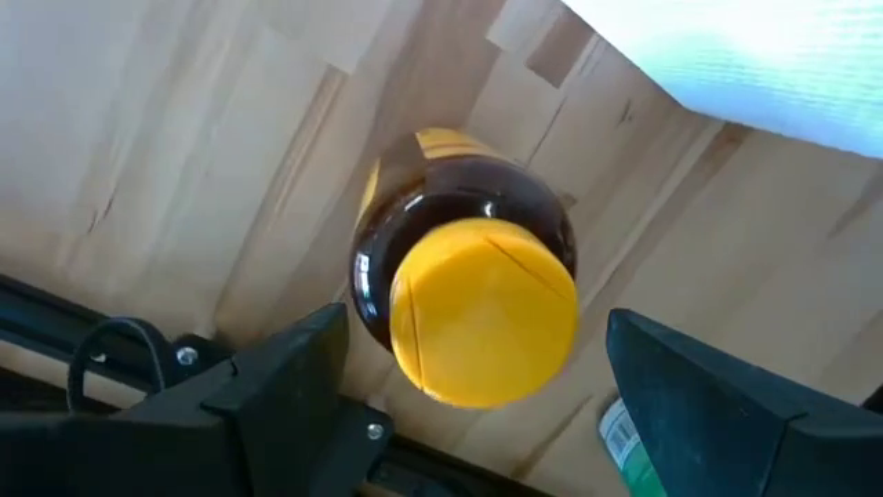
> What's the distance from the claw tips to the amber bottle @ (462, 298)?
15mm.
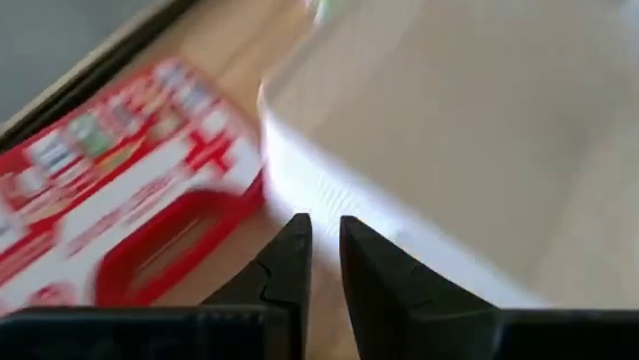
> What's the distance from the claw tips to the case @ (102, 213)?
246mm.
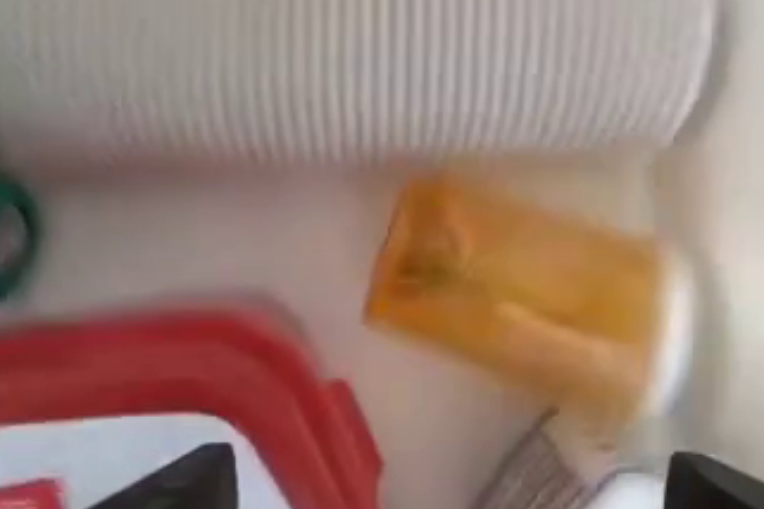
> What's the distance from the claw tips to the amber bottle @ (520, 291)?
76mm.
